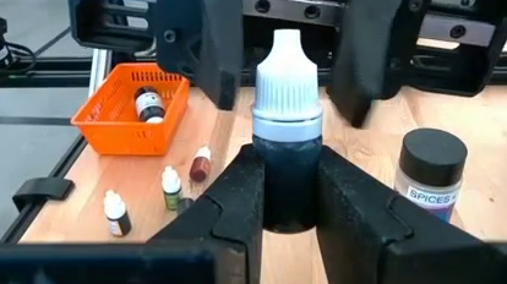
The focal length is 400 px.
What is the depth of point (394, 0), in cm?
13.8
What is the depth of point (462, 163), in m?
0.28
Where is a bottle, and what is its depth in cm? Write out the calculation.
Location: (285, 109)
Opposite edges: (287, 29), (287, 231)
Size in the image = 231 - 29 = 202 px
Real size ≈ 4.9 cm
Distance = focal length × real size / size in the image = 400 × 4.9 / 202 = 9.7 cm
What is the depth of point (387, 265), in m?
0.06
